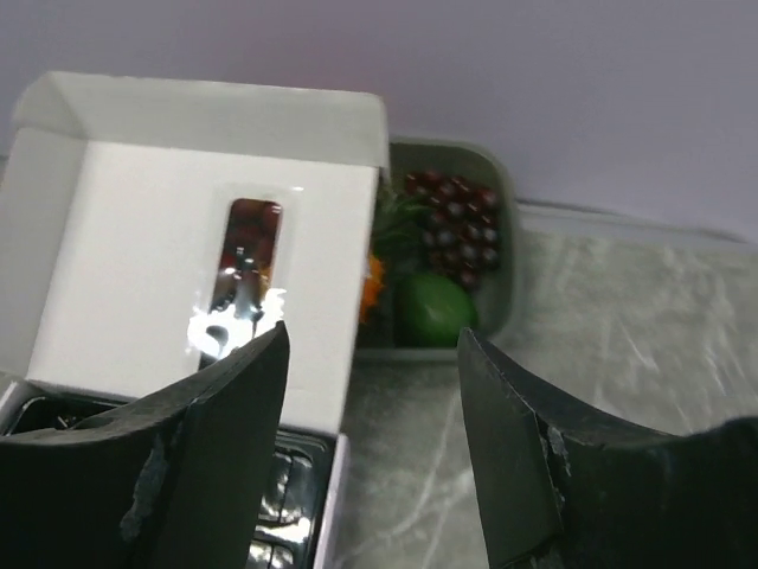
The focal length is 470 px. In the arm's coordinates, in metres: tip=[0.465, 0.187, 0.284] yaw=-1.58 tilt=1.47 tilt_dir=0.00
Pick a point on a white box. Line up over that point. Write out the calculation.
White box: pixel (127, 168)
Spot straight below the gripper: (397, 493)
Gap right in the image ≈ -0.221 m
Gap up in the image ≈ 0.223 m
Image right, in the arm's axes = (cos(yaw), sin(yaw)) = (cos(-1.58), sin(-1.58)) = (-0.009, -1.000)
Image up, in the arm's axes = (-sin(yaw), cos(yaw)) = (1.000, -0.009)
Move = gap right × image right + gap up × image up = -0.221 × (-0.009, -1.000) + 0.223 × (1.000, -0.009) = (0.225, 0.219) m
New position = tip + move = (0.465, 0.187) + (0.225, 0.219) = (0.690, 0.406) m
Length of the move = √(0.225² + 0.219²) = 0.314 m
Already lined up (within 0.02 m)? 0.314 ≥ 0.02, so no
